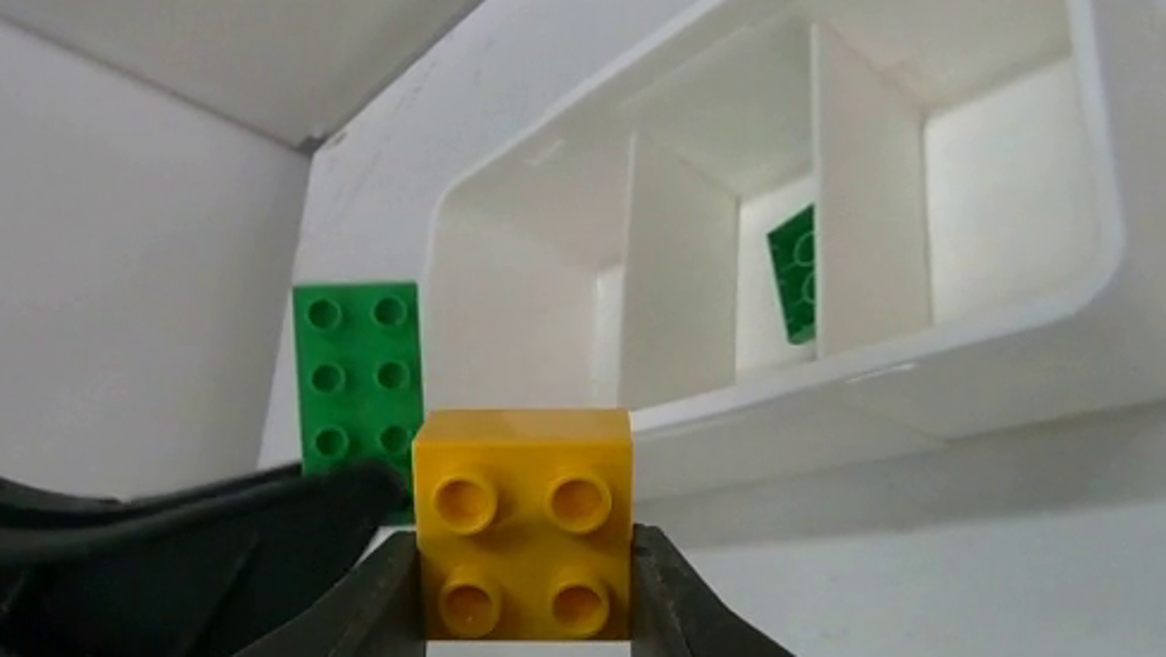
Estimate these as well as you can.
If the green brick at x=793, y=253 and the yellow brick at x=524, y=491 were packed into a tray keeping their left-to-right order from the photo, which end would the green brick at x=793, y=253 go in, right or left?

Right

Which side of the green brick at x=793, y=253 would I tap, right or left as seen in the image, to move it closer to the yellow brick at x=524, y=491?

Right

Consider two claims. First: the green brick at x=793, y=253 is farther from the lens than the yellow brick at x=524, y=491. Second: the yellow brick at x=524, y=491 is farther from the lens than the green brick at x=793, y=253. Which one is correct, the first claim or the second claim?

The first claim

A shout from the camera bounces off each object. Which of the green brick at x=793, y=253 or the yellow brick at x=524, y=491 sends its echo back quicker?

The yellow brick

